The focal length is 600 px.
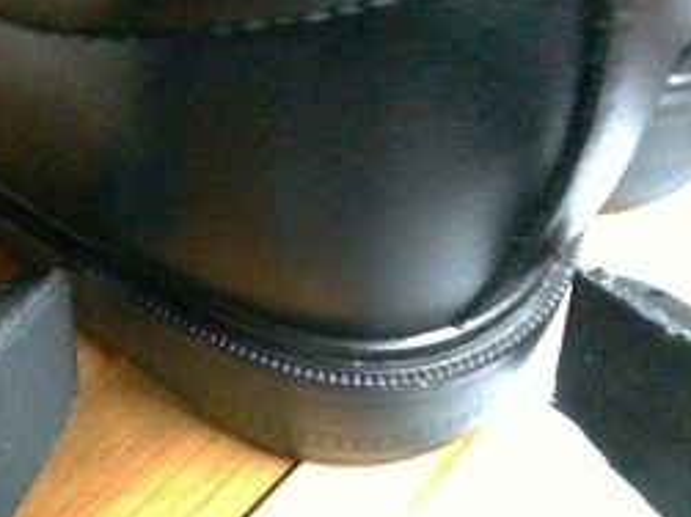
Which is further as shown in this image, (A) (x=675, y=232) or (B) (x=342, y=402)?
(A) (x=675, y=232)

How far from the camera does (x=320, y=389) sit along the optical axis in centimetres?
9.1

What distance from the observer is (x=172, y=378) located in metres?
0.11

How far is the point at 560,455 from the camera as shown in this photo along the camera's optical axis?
0.403ft

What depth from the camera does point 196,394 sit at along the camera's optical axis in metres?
0.11

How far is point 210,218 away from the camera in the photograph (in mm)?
79

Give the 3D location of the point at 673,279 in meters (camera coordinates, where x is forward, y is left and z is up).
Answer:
(0.147, -0.074, -0.005)

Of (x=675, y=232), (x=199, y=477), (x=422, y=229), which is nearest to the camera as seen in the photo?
(x=422, y=229)

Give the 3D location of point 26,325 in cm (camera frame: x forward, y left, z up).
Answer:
(7.2, 4.1, -0.9)

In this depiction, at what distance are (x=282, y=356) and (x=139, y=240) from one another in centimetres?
2.8

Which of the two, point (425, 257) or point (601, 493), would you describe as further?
point (601, 493)

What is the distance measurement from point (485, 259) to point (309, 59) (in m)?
0.04

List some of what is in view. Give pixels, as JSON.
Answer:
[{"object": "black leather shoe", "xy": [260, 163]}]

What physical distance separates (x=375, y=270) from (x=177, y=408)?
0.06 metres

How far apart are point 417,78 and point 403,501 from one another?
0.264 ft

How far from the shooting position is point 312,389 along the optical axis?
0.300ft

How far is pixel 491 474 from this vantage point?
118mm

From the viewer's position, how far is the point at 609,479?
4.80 inches
